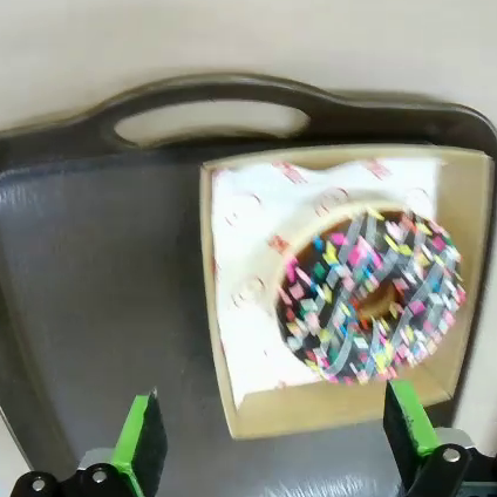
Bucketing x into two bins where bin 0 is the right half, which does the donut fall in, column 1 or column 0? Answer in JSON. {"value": "column 0"}
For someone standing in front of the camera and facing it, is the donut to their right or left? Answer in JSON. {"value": "left"}
